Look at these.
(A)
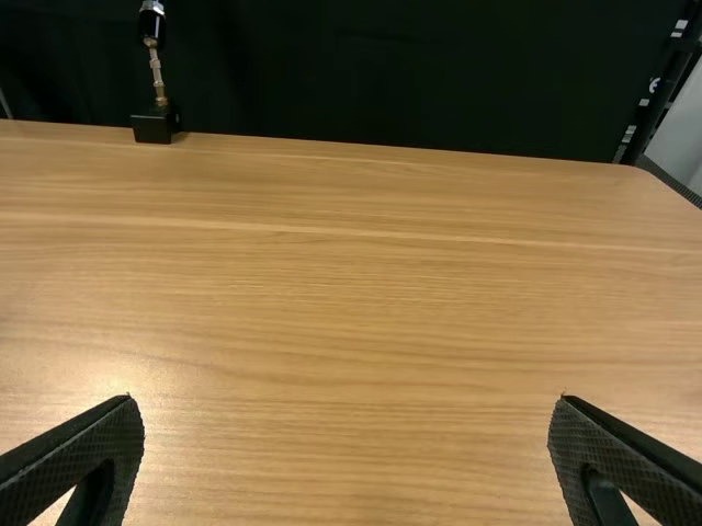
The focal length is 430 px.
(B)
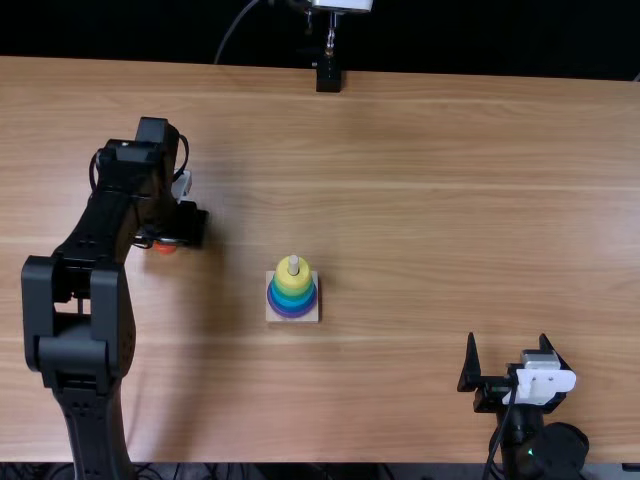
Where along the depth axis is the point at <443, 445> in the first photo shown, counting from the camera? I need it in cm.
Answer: about 25 centimeters
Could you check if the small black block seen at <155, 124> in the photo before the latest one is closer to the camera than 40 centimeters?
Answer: nope
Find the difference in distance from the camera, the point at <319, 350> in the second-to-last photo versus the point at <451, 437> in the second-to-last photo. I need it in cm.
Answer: about 5 centimeters
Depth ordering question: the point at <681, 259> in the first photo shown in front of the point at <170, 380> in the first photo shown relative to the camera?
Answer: nope
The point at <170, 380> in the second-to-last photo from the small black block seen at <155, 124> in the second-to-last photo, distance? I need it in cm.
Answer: about 40 centimeters
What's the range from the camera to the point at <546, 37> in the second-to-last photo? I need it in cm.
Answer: about 71 centimeters
